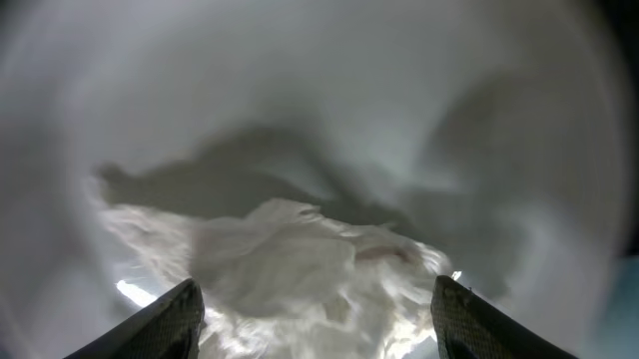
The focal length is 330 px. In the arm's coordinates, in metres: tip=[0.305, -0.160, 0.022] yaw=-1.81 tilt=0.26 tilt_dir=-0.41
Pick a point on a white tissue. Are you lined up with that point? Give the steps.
White tissue: at (299, 261)
Going straight down, the gripper lands at: (314, 265)
Offset right in the image ≈ -0.006 m
Offset up in the image ≈ 0.001 m
Image right, in the arm's axes = (cos(yaw), sin(yaw)) = (cos(-1.81), sin(-1.81)) = (-0.237, -0.972)
Image up, in the arm's axes = (-sin(yaw), cos(yaw)) = (0.972, -0.237)
Move = offset right × image right + offset up × image up = -0.006 × (-0.237, -0.972) + 0.001 × (0.972, -0.237) = (0.002, 0.006) m
New position = tip + move = (0.305, -0.160) + (0.002, 0.006) = (0.307, -0.154) m
Length of the move = √(0.002² + 0.006²) = 0.006 m
Lined up (within 0.02 m)? 0.006 < 0.02, so yes
